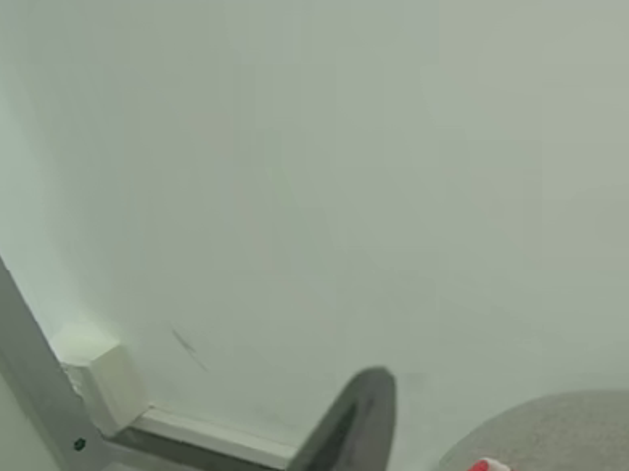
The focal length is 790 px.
[request] Tell me the distance from the viewpoint to the point at (435, 24). I need it in centimetres.
[reply] ~47.3 cm
[request] What's the camera depth reading for the point at (119, 44) in centimetres?
[reply] ~64.4 cm
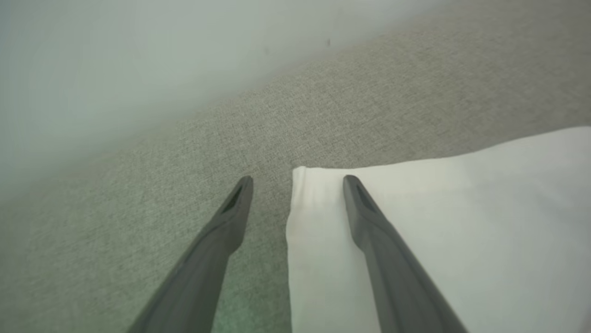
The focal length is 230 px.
[request] Tell me the distance from the viewpoint to the point at (81, 33). I need it in centimetres.
[reply] ~18.5 cm
[request] What's the camera depth reading for the point at (83, 121) in centimetres?
[reply] ~24.4 cm
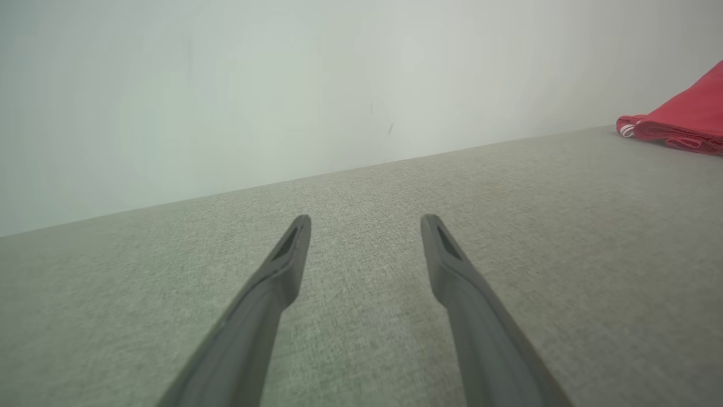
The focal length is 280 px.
[request] Tell me the distance from the viewpoint to the pale wall at (282, 85). I need it in centimetres.
[reply] ~37.6 cm
[request] What's the camera depth reading for the point at (493, 355) in centimetres?
[reply] ~6.2 cm
